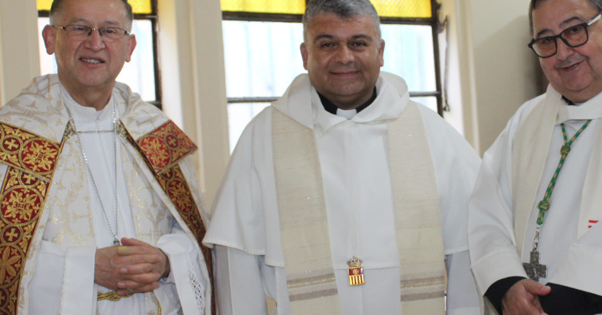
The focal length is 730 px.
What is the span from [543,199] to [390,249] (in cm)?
57

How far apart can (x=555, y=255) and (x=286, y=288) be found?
0.93 meters

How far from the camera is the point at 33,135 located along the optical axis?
255cm

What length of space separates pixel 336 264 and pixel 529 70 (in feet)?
18.2

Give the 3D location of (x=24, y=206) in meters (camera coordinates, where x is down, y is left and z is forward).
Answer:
(0.16, 0.91, 2.46)

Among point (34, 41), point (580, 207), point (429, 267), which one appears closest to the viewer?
point (580, 207)

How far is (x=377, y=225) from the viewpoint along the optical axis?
2585 mm

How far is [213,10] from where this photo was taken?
5.75 m

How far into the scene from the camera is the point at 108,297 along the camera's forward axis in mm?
2479

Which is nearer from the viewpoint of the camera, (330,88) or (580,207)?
(580,207)

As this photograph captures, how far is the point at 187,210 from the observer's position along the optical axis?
8.96ft

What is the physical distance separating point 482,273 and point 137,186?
1.25 m

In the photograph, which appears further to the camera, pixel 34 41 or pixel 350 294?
pixel 34 41

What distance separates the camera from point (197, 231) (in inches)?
108

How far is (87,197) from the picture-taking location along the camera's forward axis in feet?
8.42

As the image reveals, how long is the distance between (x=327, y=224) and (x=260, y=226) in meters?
0.25

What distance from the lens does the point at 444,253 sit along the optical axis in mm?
2651

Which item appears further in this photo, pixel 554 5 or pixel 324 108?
pixel 324 108

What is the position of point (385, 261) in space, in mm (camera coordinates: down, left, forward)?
(365, -296, 2543)

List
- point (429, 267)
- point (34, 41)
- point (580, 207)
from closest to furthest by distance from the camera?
point (580, 207) → point (429, 267) → point (34, 41)

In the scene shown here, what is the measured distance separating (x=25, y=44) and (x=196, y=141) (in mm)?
1421

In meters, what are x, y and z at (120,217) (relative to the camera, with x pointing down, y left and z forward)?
(0.21, 0.63, 2.59)

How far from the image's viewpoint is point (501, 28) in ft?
23.9
